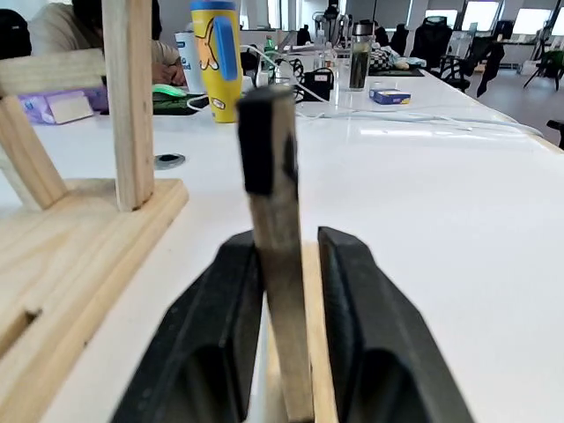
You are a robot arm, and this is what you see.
is the spot at pixel (523, 136) further away than 30 cm from cam Answer: Yes.
checking depth order, the spot at pixel (302, 410) or the spot at pixel (160, 205) nearer the camera? Answer: The spot at pixel (302, 410).
how far apart the spot at pixel (160, 205) and the spot at pixel (487, 255) Answer: 28.7 cm.
